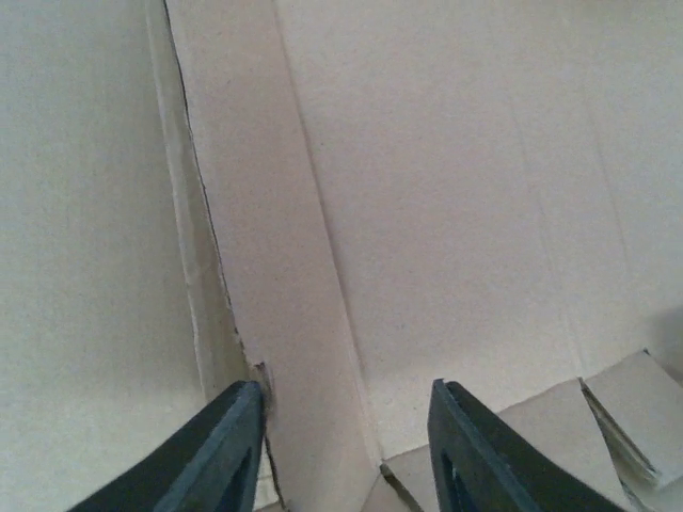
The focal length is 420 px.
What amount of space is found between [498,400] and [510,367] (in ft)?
0.04

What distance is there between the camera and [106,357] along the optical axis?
112mm

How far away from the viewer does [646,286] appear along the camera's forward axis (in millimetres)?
184

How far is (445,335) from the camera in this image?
0.15 m

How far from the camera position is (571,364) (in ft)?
0.56

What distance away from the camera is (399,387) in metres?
0.14

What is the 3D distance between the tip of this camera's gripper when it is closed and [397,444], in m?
0.05

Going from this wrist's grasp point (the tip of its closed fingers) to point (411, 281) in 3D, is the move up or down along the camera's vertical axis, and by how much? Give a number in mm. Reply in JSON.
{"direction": "up", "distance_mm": 26}

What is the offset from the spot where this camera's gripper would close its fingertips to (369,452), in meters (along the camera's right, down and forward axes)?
(0.008, 0.029, 0.038)

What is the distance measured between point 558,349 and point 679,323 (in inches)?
2.67

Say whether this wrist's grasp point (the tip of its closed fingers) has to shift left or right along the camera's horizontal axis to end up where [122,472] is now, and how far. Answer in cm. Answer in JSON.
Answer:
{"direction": "left", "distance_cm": 5.9}

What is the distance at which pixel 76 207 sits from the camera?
116 millimetres

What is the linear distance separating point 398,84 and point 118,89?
0.10 m

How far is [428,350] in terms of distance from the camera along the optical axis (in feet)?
0.48

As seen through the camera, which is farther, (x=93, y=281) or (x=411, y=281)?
(x=411, y=281)

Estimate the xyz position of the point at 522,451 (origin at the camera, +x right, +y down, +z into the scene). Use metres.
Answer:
(0.027, 0.029, 0.060)

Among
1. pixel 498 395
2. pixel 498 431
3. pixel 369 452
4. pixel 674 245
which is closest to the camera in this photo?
pixel 498 431

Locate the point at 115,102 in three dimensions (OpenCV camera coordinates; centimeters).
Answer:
(-6.7, -4.6, 12.4)

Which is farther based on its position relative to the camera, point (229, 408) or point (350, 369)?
point (350, 369)

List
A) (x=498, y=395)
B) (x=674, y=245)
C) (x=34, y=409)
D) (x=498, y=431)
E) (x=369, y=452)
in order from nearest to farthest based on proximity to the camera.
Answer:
(x=498, y=431) < (x=34, y=409) < (x=369, y=452) < (x=498, y=395) < (x=674, y=245)

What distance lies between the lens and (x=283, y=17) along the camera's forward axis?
14.4 cm

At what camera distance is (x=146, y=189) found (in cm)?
12.4

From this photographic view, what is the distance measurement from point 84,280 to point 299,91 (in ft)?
0.29

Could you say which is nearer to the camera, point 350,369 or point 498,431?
point 498,431

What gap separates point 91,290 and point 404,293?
0.10 meters

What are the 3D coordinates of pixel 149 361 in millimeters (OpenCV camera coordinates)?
(-53, 29, 115)

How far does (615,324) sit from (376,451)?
0.12 m
